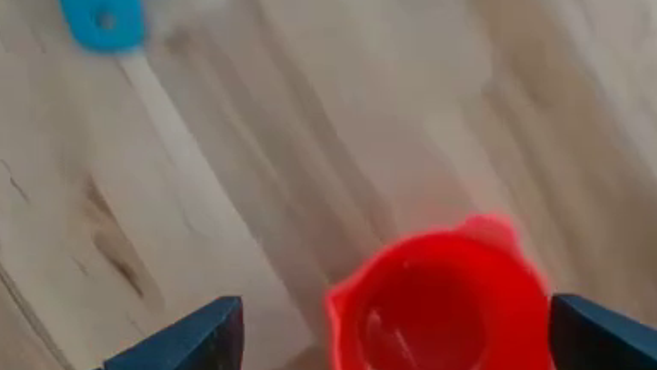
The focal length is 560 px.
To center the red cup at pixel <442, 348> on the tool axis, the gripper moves 1.1 in right and 2.9 in down.
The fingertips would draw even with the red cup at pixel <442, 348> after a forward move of 4.1 in.
